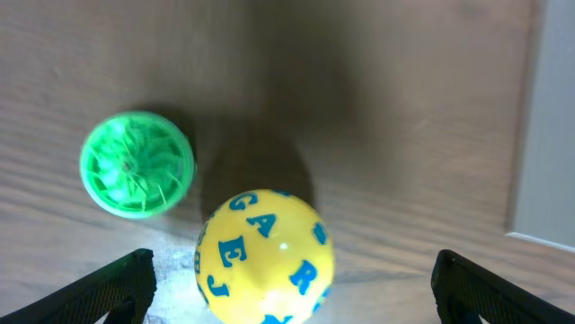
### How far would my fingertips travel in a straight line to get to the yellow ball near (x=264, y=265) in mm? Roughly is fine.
About 19 millimeters

